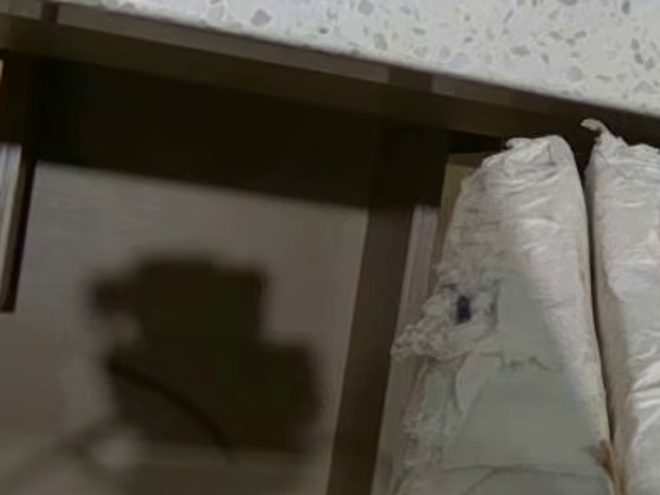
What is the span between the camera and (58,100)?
2.496ft

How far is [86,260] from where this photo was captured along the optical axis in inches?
30.45

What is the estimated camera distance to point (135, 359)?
78.6 cm

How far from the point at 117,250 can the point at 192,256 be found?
0.052 metres

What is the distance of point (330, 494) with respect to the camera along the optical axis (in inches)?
32.29

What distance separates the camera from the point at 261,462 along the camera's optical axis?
81.1 centimetres

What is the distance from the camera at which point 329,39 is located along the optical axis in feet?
0.776

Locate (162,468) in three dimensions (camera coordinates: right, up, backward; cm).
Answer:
(-11.5, -15.8, -79.7)

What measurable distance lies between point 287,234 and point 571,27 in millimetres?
561

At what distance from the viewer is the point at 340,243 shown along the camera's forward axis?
81.0 centimetres

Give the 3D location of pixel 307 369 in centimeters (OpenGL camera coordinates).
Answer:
(-1.3, -9.0, -81.3)

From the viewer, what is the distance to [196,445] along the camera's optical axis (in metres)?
0.801

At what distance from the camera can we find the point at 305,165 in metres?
0.800

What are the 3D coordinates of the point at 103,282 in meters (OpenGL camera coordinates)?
(-0.152, -0.024, -0.778)

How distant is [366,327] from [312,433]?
0.305 feet
